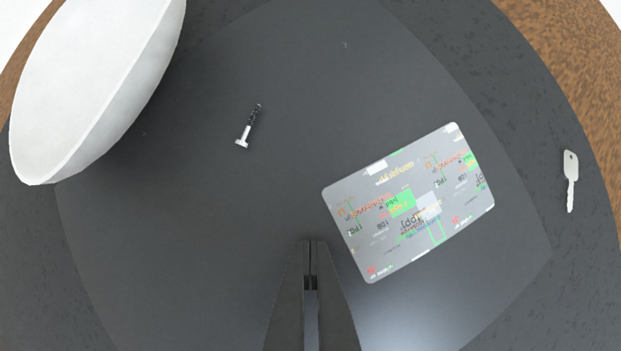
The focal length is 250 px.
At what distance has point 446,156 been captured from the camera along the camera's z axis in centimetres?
12.2

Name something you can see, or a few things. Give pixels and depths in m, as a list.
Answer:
- bolt (247, 128): 0.127 m
- key (569, 175): 0.112 m
- card (408, 202): 0.120 m
- bowl (88, 82): 0.147 m

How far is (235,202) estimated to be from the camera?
12.7cm

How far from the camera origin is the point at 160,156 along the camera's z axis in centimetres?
13.5

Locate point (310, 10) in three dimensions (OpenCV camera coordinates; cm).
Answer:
(0.0, -10.9, 14.2)

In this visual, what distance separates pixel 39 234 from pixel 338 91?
29.9 cm

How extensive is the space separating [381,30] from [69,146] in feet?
0.776

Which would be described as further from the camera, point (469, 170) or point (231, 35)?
point (231, 35)

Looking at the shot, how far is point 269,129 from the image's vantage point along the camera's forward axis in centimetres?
13.2

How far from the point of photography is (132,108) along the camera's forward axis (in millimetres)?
99

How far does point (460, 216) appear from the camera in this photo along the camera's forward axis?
0.117 m

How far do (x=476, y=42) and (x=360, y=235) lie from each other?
15.4 centimetres

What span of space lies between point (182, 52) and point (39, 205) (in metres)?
0.208

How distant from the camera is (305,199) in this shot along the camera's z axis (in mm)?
125

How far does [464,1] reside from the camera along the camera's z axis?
0.459 feet

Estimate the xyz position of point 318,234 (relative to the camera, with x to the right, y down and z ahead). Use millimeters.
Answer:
(4, 29, 122)

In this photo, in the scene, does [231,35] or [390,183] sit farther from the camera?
[231,35]
